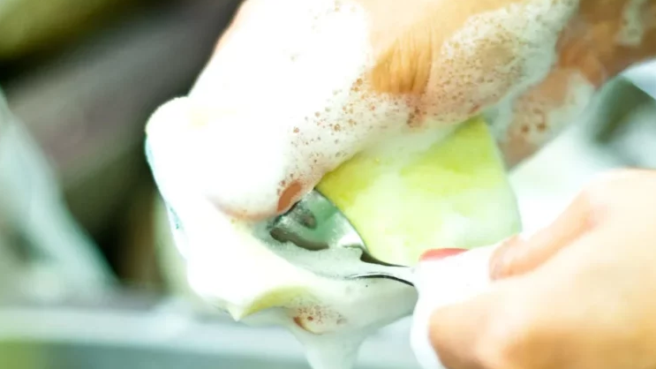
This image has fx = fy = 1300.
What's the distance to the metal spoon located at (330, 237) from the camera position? 44.7 cm
